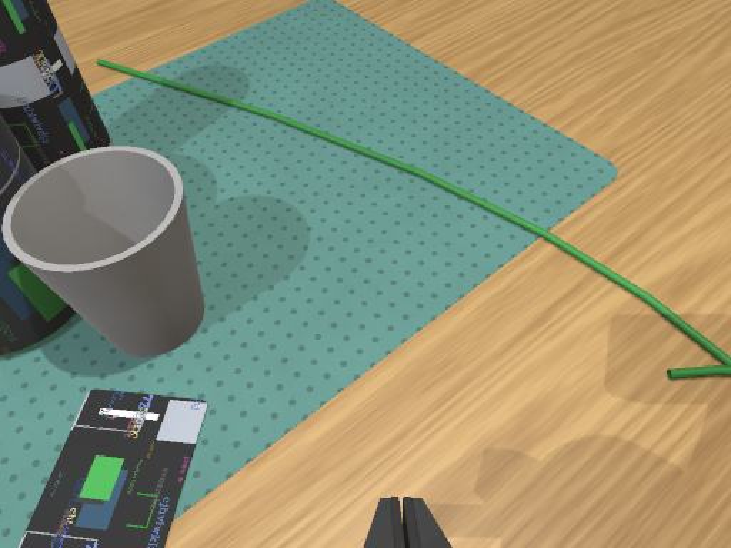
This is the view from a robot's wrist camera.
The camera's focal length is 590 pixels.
Q: I need to know which of the can @ (43,87) and the card @ (117,473) is farther from the camera. Format: JSON
A: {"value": "can"}
Q: I need to know which of the cup @ (106,223) and the spot at (513,69) is farther from the camera. Format: JSON
A: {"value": "spot at (513,69)"}
Q: I need to know which of the spot at (399,445) and the spot at (219,151) is farther from the camera. Format: JSON
A: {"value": "spot at (219,151)"}
Q: I need to know which of the spot at (616,200) and the spot at (350,43) is farther from the camera. Format: JSON
A: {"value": "spot at (350,43)"}
Q: I need to know which of the spot at (227,127) and the spot at (177,503) is farther from the camera. Format: JSON
A: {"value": "spot at (227,127)"}
Q: What is the distance between the card @ (117,473) and the cup @ (106,223), measured point to point in m? Format: JSON
A: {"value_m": 0.107}
